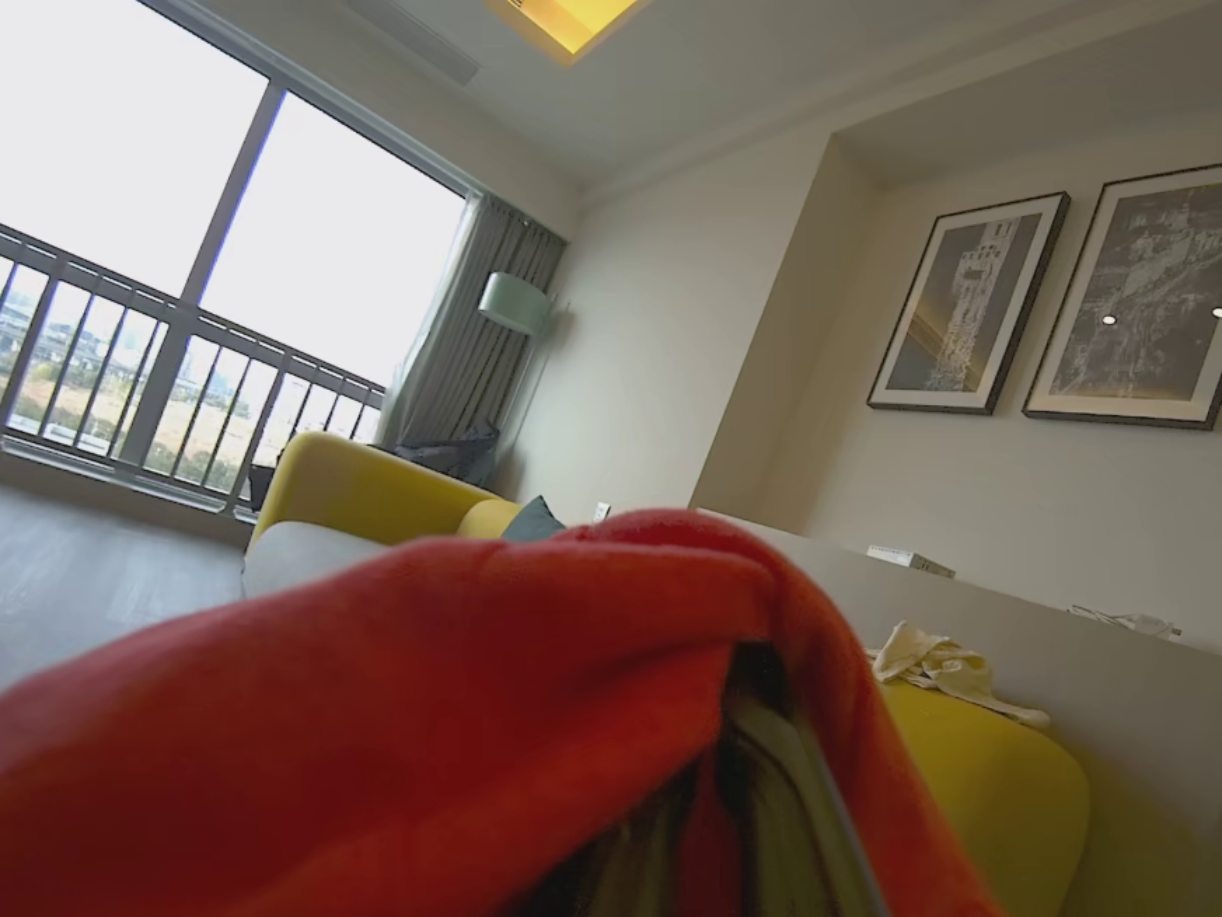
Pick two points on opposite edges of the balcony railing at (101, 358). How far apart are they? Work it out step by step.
Physical size ~ 70.3 cm
Endpoints: (66, 453), (131, 279)
Size in pixels = sqrt((131 - 66)**2 + (453 - 279)**2) = 186 px
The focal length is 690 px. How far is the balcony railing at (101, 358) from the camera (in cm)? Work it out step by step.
Distance = focal length * physical size / size in pixels = 690 * 70.3 / 186 = 260.8 cm
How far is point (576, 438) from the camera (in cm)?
257.8
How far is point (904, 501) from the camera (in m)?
1.701
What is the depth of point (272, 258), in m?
2.833
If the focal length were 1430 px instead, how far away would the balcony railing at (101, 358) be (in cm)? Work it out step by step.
Distance = focal length * physical size / size in pixels = 1430 * 70.3 / 186 = 540.5 cm
